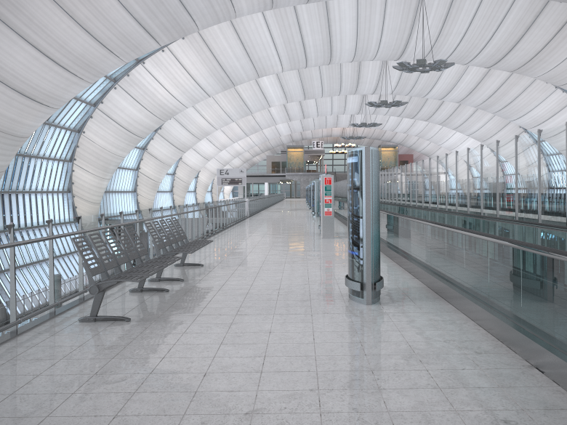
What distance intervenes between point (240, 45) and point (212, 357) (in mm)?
41640

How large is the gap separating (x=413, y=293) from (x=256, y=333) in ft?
9.86

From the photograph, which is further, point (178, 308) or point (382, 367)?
point (178, 308)

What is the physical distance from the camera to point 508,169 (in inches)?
408

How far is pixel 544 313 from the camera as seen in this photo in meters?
4.95

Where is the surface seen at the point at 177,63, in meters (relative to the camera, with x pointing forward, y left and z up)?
(44.76, 7.39, 10.36)

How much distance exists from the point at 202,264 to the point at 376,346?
23.1 ft

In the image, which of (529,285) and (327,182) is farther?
(327,182)

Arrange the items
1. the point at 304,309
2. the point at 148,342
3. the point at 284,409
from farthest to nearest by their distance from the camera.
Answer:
the point at 304,309 > the point at 148,342 > the point at 284,409

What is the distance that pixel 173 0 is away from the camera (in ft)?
95.2

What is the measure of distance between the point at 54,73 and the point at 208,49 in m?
16.1

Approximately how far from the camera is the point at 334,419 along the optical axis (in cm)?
387

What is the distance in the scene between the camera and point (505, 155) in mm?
10491

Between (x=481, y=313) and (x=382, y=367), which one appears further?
(x=481, y=313)

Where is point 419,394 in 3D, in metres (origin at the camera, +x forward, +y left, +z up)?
(4.29, -0.91, -1.21)

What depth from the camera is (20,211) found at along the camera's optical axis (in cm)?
3994

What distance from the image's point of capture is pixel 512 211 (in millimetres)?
10185

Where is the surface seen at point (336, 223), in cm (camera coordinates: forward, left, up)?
(2698, -221, -45)

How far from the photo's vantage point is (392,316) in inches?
274

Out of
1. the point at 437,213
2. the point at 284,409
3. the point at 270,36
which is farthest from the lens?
the point at 270,36

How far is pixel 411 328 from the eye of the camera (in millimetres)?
6354

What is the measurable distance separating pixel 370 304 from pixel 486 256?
1.69m

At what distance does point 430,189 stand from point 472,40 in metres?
33.1
